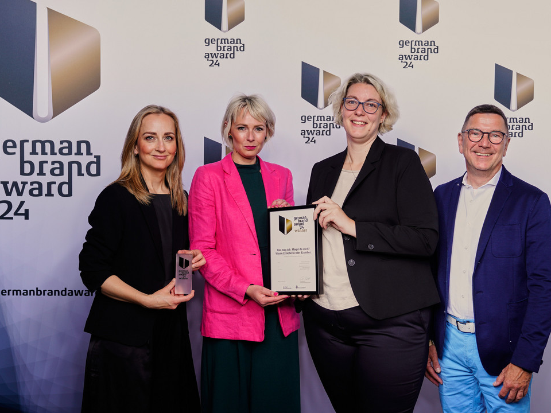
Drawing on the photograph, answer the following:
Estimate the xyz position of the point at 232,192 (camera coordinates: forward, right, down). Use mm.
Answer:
(2209, -201, -66)

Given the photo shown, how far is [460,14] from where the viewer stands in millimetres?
2993

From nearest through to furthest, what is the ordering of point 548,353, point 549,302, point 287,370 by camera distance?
point 549,302, point 287,370, point 548,353

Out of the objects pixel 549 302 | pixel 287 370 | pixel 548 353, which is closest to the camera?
pixel 549 302

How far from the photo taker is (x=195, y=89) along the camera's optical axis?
3134mm

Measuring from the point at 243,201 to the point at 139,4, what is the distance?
1.79m

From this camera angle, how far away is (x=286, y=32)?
308 centimetres

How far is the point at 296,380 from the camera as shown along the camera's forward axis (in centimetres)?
223

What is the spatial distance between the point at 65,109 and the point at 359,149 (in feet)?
6.97

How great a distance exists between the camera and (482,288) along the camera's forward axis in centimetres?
186

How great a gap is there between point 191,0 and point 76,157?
1290 mm

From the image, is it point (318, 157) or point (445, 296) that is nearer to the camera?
point (445, 296)

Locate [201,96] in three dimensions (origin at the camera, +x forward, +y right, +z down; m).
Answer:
(3.13, -0.49, -0.73)

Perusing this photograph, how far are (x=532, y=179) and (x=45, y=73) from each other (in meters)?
3.28

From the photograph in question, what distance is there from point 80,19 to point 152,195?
1680mm

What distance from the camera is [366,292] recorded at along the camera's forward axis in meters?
1.85

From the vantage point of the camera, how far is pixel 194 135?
3137 millimetres

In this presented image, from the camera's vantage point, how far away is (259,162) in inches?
92.4

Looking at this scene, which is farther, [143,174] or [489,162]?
[143,174]

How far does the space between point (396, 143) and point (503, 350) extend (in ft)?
5.30

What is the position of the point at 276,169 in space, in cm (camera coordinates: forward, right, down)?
(233, 1, -19)

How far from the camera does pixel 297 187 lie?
10.2 feet

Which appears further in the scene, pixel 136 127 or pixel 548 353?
pixel 548 353
